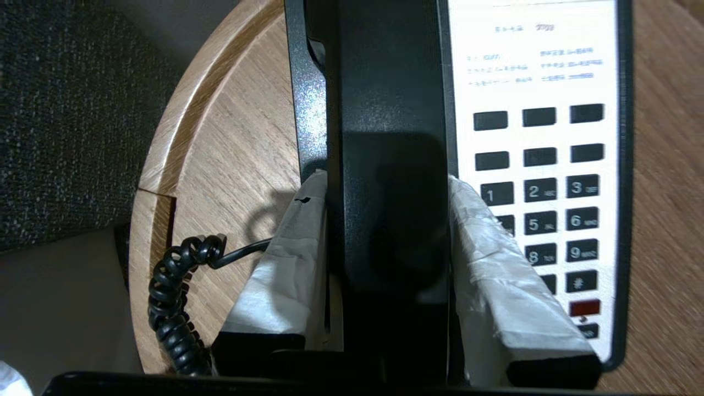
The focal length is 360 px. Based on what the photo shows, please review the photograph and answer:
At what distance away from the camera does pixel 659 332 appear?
213 mm

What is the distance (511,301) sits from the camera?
0.07 m

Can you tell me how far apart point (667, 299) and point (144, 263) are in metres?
0.30

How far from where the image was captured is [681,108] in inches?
8.22

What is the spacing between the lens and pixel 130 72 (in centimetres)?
42.7

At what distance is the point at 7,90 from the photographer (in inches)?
10.15

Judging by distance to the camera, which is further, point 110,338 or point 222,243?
point 110,338

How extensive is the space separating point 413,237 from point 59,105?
35.9cm

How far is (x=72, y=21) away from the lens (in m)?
0.33

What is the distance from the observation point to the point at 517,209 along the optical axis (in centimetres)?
16.1

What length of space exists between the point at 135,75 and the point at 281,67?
34.0 centimetres

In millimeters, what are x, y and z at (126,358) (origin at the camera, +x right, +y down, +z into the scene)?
(-271, 183, 420)

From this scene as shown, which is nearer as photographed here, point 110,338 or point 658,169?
point 658,169

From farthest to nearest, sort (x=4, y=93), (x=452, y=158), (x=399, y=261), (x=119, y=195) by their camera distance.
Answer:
1. (x=119, y=195)
2. (x=4, y=93)
3. (x=452, y=158)
4. (x=399, y=261)

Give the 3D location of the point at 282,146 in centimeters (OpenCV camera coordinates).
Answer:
(-4.0, -3.2, 20.1)

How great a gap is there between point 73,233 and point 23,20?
0.18m

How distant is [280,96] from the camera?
7.92 inches
